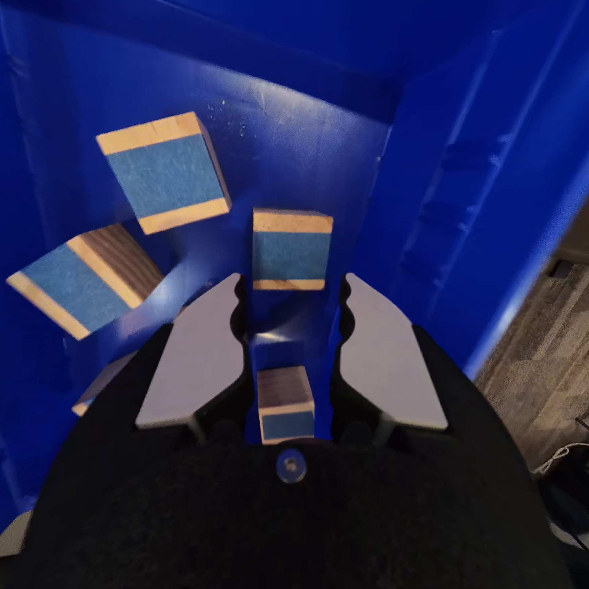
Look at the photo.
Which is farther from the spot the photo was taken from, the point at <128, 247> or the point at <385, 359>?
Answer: The point at <128, 247>
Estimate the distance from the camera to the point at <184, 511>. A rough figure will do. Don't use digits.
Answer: Four centimetres
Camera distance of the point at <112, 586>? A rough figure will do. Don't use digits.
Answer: Four centimetres
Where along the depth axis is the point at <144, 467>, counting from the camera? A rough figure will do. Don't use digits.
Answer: Five centimetres
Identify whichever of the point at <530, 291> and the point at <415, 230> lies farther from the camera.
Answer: The point at <530, 291>
